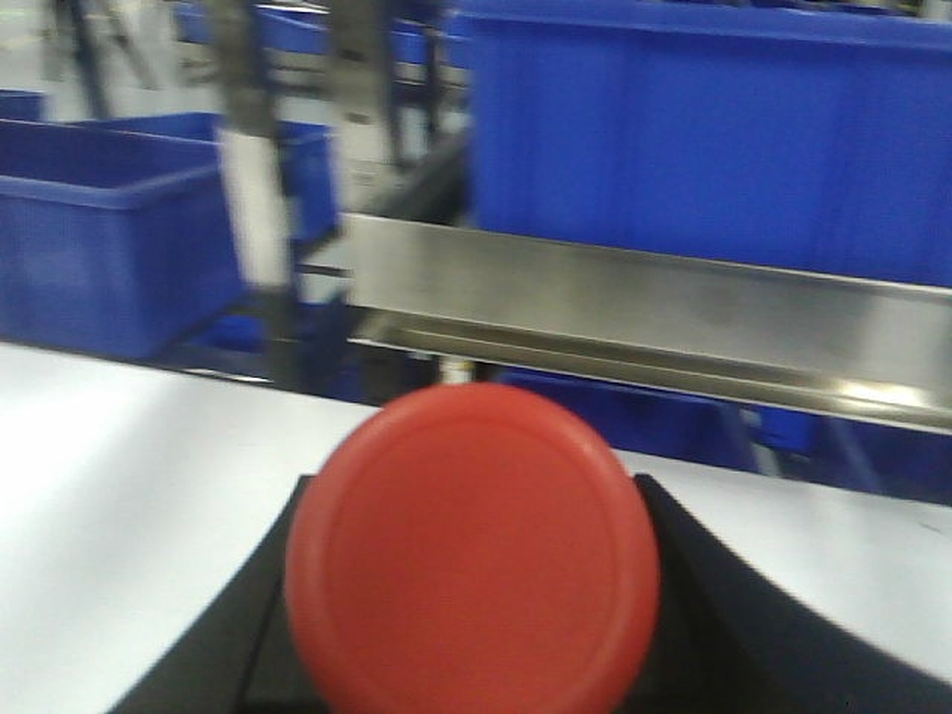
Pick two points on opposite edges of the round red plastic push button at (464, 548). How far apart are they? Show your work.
Actual span ~ 4.2 cm
Edges: (287, 548), (658, 548)
Apparent span = 658 - 287 = 371 px
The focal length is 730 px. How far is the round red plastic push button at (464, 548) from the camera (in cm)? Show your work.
Distance = focal length * actual span / apparent span = 730 * 4.2 / 371 = 8.3 cm
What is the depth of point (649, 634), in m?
0.081
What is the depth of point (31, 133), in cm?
102.0
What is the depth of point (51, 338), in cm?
73.7
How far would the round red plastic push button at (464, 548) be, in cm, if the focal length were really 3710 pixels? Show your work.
Distance = focal length * actual span / apparent span = 3710 * 4.2 / 371 = 42.0 cm
